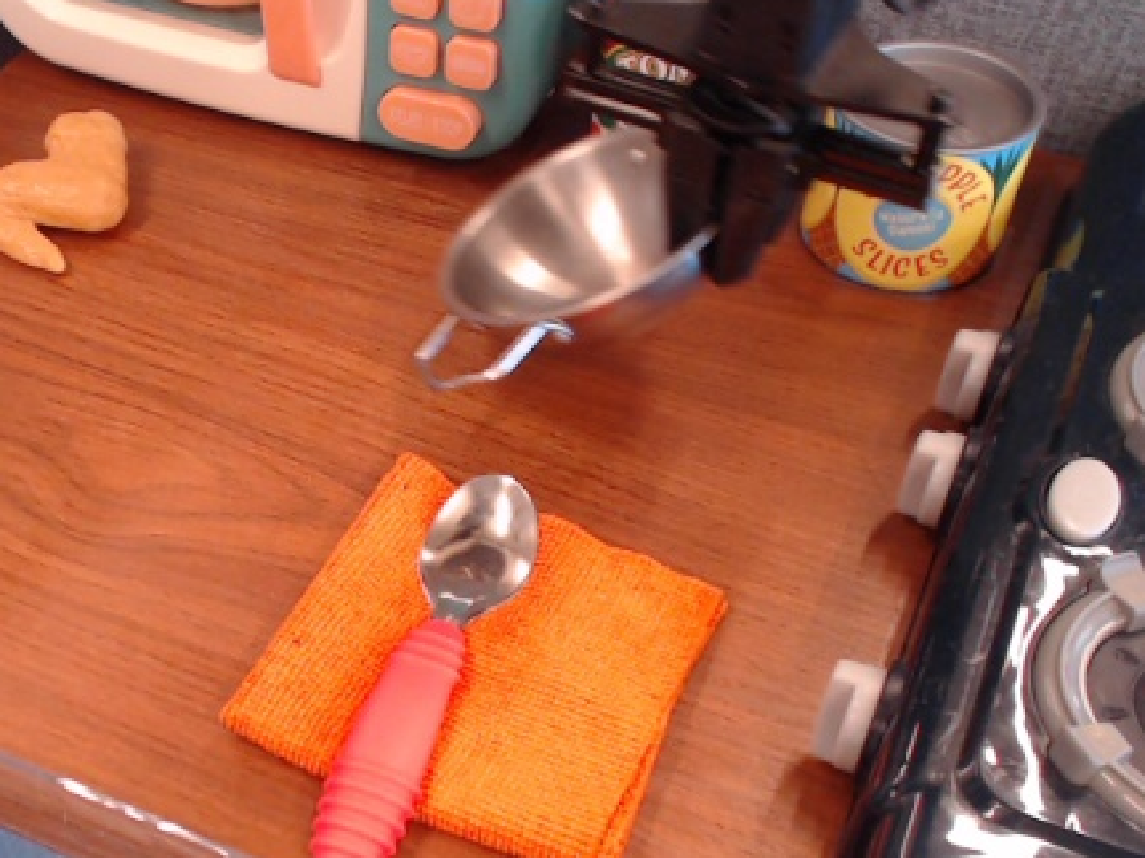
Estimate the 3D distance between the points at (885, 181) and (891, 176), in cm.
0.2
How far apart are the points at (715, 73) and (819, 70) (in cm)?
2.6
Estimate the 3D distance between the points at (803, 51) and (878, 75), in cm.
2.5
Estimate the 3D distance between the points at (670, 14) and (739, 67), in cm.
3.2
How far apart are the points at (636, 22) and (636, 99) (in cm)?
2.1
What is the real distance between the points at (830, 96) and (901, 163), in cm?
2.8
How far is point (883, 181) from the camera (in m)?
0.420
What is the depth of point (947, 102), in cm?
40.5
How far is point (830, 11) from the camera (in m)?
0.408
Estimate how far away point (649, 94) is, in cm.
44.1
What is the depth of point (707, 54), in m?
0.416
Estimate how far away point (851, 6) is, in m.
0.428
